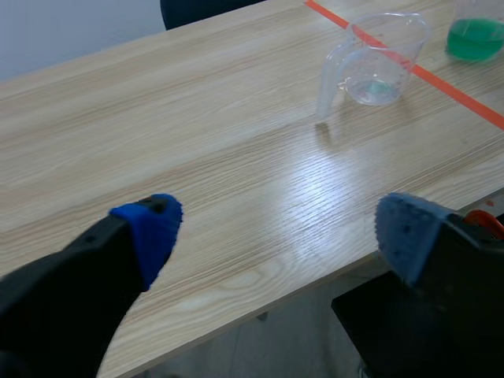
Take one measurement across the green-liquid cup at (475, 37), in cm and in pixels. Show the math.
Real span ≈ 5.5 cm
Edge pixels: (475, 19), (475, 60)
Span in the image = 60 - 19 = 41 px
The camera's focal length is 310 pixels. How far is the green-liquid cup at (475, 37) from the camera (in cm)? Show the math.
Distance from the camera = focal length · real span / span in the image = 310 · 5.5 / 41 = 41.6 cm
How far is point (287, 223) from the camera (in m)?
0.314
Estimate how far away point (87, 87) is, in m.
0.520
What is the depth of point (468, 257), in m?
0.081
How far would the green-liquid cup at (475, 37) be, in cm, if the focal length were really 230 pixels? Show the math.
Distance from the camera = focal length · real span / span in the image = 230 · 5.5 / 41 = 30.9 cm
